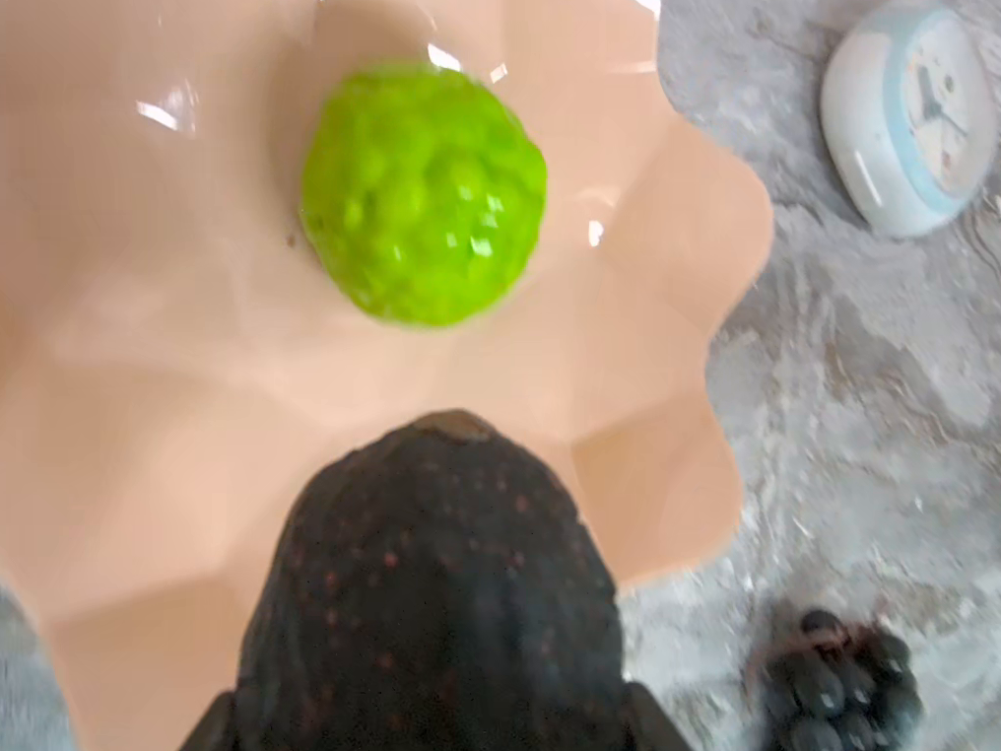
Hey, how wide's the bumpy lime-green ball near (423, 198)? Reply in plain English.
The bumpy lime-green ball near (423, 198): about 7.0 cm.

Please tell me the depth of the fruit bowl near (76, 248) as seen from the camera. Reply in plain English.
16.9 cm from the camera.

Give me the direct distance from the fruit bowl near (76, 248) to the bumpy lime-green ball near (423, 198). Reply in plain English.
Best guess: 9.0 cm.

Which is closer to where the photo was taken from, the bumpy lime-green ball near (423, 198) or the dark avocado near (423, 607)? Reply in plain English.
That would be the dark avocado.

